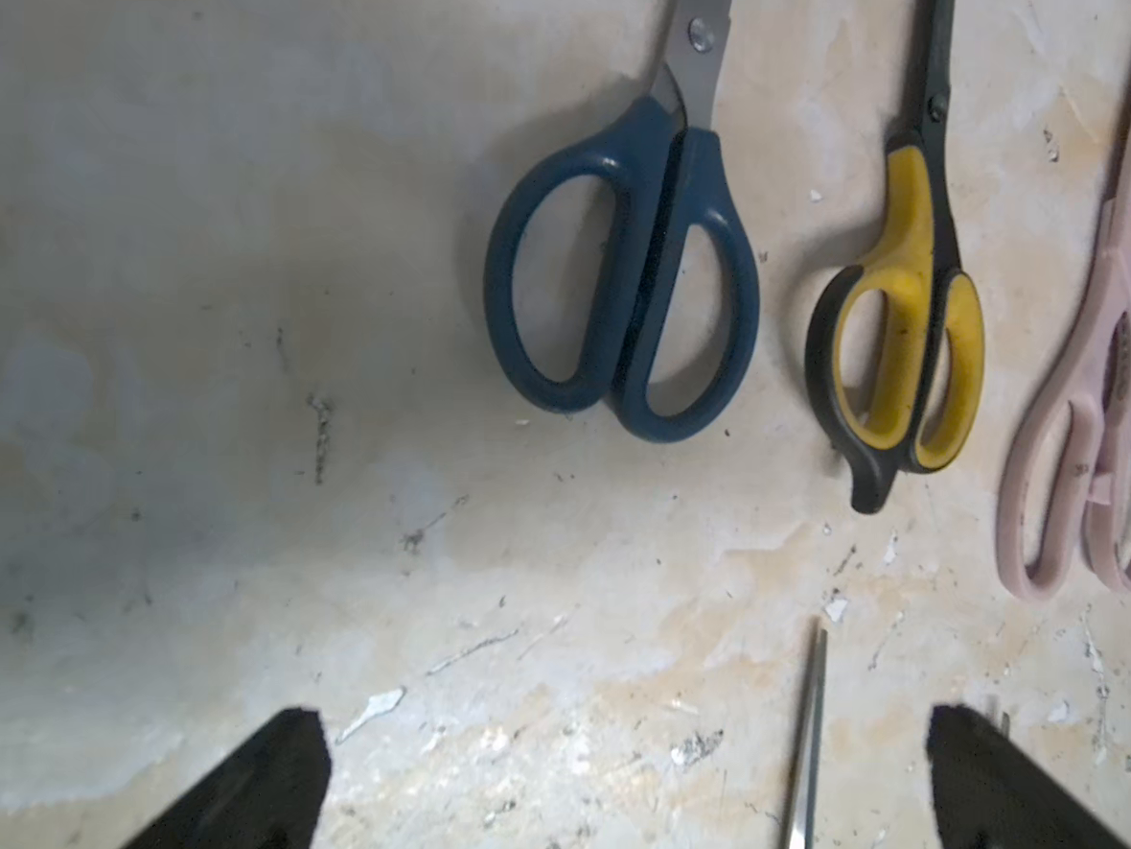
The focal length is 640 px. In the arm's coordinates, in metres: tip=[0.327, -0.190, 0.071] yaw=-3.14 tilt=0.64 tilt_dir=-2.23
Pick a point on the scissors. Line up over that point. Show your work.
Scissors: pixel (658, 165)
Spot straight below the gripper: (541, 614)
Gap right in the picture ≈ 0.022 m
Gap up in the picture ≈ 0.095 m
Picture right, in the arm's axes = (cos(yaw), sin(yaw)) = (cos(-3.14), sin(-3.14)) = (-1.000, -0.002)
Picture up, in the arm's axes = (-sin(yaw), cos(yaw)) = (0.002, -1.000)
Move = gap right × picture right + gap up × picture up = 0.022 × (-1.000, -0.002) + 0.095 × (0.002, -1.000) = (-0.022, -0.095) m
New position = tip + move = (0.327, -0.190) + (-0.022, -0.095) = (0.305, -0.285) m
Distance to move = √((-0.022)² + (-0.095)²) = 0.098 m
Lined up before the move (within 0.02 m)? 0.098 ≥ 0.02, so no
